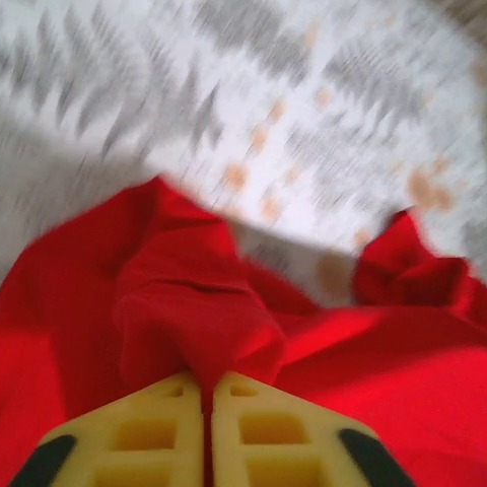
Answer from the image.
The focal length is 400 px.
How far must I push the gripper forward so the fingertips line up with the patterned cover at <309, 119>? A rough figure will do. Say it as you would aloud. Twenty-nine centimetres.
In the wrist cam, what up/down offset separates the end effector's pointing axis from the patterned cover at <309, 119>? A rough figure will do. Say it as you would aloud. Up: two centimetres.
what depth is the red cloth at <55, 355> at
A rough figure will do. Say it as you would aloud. Twenty centimetres.
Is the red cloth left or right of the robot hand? Left.
